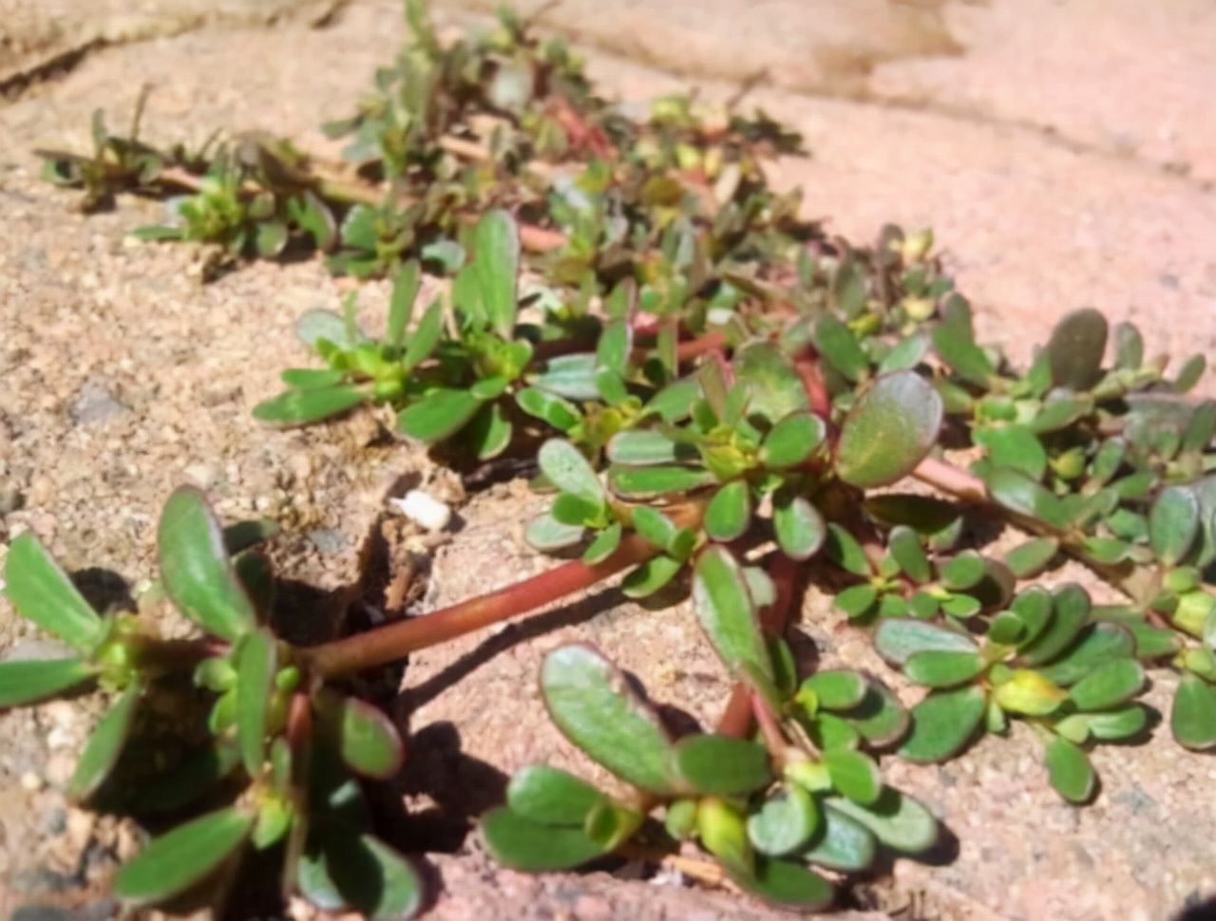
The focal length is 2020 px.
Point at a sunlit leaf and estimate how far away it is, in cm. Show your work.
Location: (889, 430)
Opposite edges: (849, 482), (925, 382)
Size in pixels = √((925 − 849)² + (482 − 382)²) = 126 px
Actual size ≈ 1.5 cm
Distance from the camera = focal length × actual size / size in pixels = 2020 × 1.5 / 126 = 24.0 cm
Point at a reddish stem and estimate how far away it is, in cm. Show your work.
Location: (483, 609)
Opposite edges: (315, 671), (698, 521)
Size in pixels = √((698 − 315)² + (671 − 521)²) = 411 px
Actual size ≈ 4.6 cm
Distance from the camera = focal length × actual size / size in pixels = 2020 × 4.6 / 411 = 22.6 cm
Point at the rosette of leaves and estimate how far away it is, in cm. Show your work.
Location: (715, 769)
Opposite edges: (518, 773), (934, 820)
Size in pixels = √((934 − 518)² + (820 − 773)²) = 419 px
Actual size ≈ 4.3 cm
Distance from the camera = focal length × actual size / size in pixels = 2020 × 4.3 / 419 = 20.7 cm
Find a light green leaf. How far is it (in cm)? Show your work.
Location: (200, 566)
Opposite edges: (172, 495), (231, 639)
Size in pixels = √((231 − 172)² + (639 − 495)²) = 156 px
Actual size ≈ 1.6 cm
Distance from the camera = focal length × actual size / size in pixels = 2020 × 1.6 / 156 = 20.7 cm
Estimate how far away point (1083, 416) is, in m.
0.267
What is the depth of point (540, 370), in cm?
26.3
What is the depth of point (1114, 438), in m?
0.267
